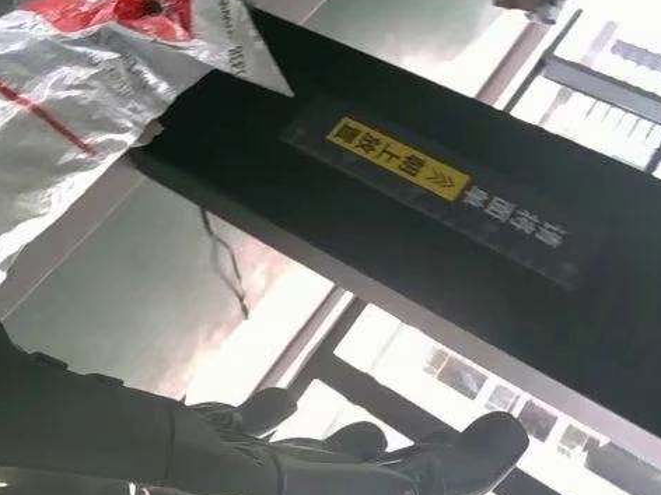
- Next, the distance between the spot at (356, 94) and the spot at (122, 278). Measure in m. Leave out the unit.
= 0.239
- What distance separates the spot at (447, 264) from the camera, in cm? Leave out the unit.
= 30.1
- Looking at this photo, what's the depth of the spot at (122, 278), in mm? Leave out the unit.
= 477
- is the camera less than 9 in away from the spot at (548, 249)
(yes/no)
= no
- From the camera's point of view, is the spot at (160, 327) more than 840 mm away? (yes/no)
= no
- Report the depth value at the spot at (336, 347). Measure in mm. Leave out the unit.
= 2134
